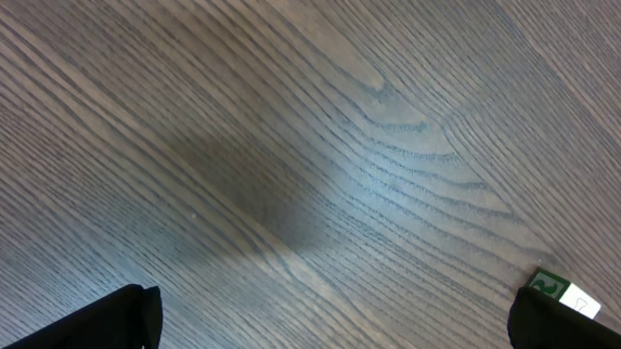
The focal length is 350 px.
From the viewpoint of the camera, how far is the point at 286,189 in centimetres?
22.9

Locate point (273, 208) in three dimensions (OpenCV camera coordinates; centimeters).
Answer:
(-2.4, 2.2, 23.0)

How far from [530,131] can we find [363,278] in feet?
0.520

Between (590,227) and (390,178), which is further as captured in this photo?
(590,227)

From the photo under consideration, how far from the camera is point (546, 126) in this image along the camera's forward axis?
247mm

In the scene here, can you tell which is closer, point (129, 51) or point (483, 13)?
point (129, 51)

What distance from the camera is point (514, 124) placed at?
0.800ft

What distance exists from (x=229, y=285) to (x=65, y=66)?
163mm

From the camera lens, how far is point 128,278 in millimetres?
223

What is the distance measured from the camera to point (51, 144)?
210mm

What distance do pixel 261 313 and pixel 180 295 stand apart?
0.054 metres

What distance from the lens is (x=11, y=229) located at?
0.695 ft

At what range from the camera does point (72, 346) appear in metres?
0.072

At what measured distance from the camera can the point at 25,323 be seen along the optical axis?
219mm

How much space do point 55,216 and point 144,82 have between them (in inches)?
3.80

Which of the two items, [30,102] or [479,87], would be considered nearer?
[30,102]

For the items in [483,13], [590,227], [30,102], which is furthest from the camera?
[590,227]

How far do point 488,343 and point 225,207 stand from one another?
0.221 meters

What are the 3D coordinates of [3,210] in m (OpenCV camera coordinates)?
(-0.180, 0.021, 0.210)

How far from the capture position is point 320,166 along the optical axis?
0.756 feet

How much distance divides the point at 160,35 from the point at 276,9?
0.071m

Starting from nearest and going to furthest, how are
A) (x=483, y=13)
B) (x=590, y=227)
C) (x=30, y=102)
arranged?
(x=30, y=102) → (x=483, y=13) → (x=590, y=227)

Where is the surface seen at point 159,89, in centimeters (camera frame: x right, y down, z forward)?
(-9.0, -5.1, 21.4)
